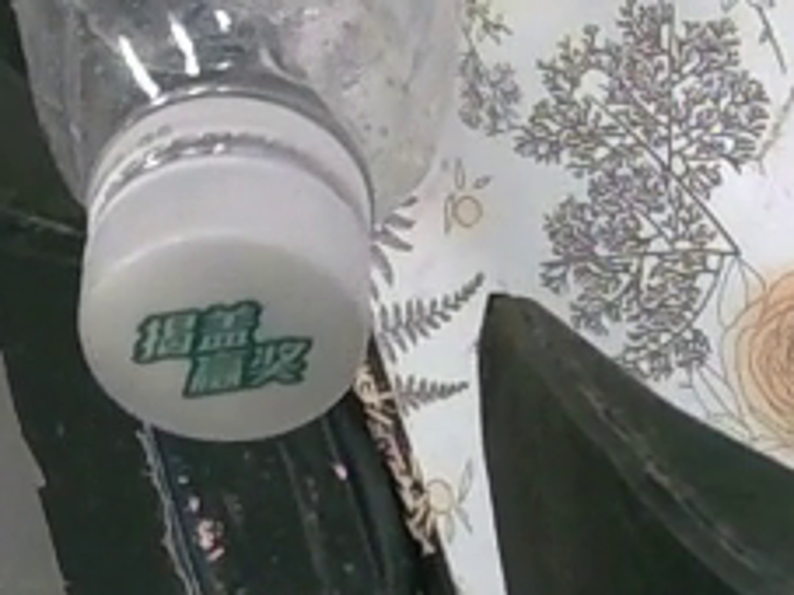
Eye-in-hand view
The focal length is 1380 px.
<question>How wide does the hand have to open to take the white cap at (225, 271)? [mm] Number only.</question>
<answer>28</answer>
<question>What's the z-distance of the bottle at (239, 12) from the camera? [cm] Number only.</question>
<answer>15.8</answer>
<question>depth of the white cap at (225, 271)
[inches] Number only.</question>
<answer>5.2</answer>
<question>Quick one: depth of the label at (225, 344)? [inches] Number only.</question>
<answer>5.4</answer>
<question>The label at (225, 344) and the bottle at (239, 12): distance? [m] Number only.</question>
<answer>0.040</answer>
